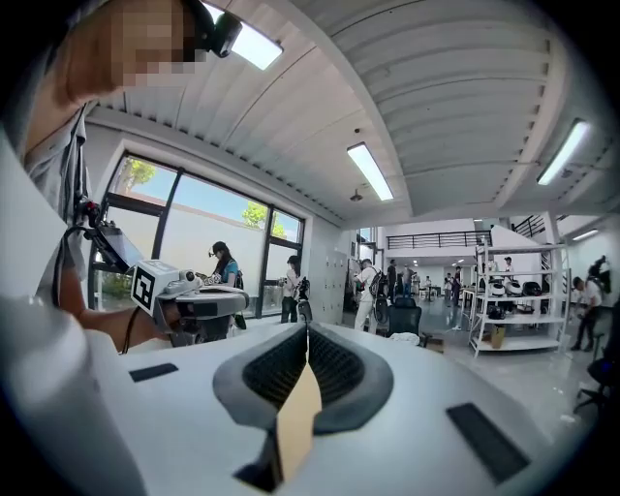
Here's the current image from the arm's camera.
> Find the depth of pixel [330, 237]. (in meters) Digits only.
3.73
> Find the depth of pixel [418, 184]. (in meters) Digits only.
2.02
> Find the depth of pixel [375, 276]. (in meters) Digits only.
2.38
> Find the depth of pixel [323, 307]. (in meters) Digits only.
2.75
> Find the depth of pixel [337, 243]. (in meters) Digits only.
3.94
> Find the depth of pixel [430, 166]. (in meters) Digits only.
1.59
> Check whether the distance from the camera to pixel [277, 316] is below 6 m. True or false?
True
